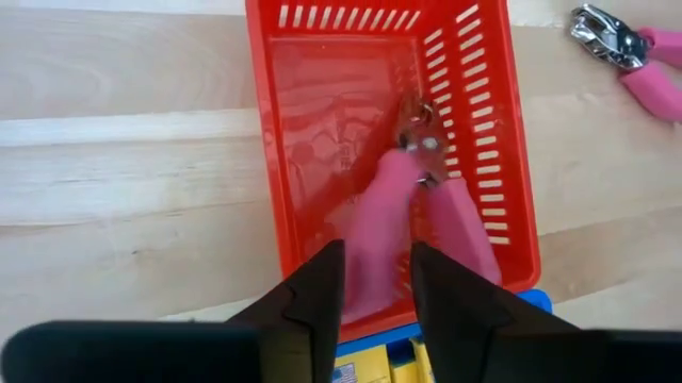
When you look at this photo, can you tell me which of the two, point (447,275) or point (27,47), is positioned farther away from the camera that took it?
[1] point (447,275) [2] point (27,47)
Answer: 2
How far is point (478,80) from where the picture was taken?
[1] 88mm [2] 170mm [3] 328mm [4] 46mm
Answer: 2
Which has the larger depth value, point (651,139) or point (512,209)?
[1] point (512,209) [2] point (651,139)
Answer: 2
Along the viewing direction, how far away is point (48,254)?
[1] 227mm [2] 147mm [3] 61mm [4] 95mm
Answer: 2
